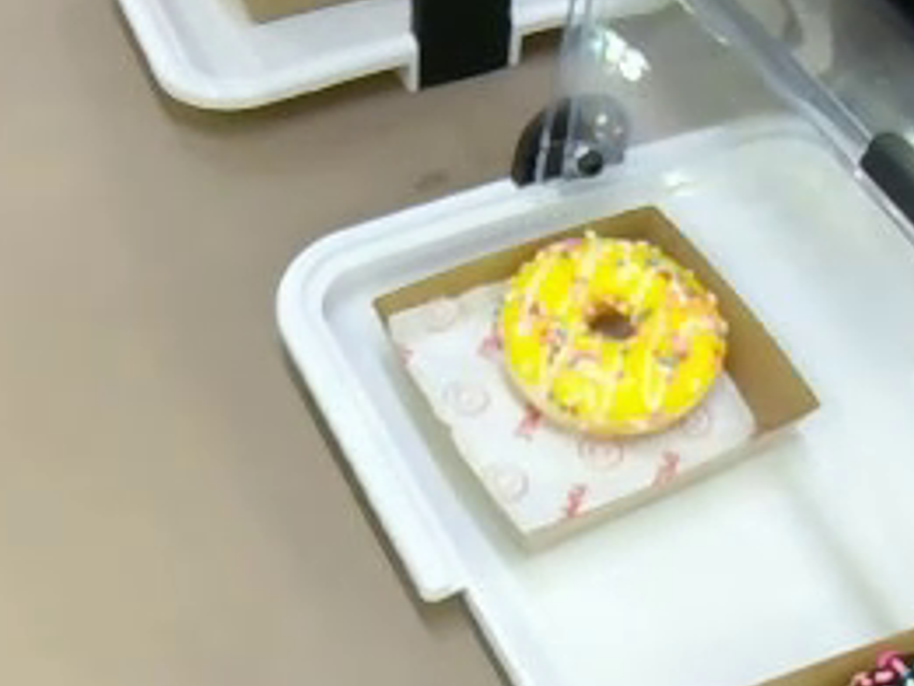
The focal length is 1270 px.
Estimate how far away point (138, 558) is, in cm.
47.7
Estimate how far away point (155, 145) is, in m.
0.596
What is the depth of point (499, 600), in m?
0.468
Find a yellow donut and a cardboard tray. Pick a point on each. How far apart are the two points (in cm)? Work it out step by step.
Yellow donut: at (611, 334), depth ~ 51.8 cm
Cardboard tray: at (758, 365), depth ~ 52.7 cm
Gap across the image ~ 6.3 cm
Depth gap = 52.7 - 51.8 = 0.9 cm
Distance = sqrt(gap across the image**2 + depth gap**2) = sqrt(6.3**2 + 0.9**2) = 6.4 cm
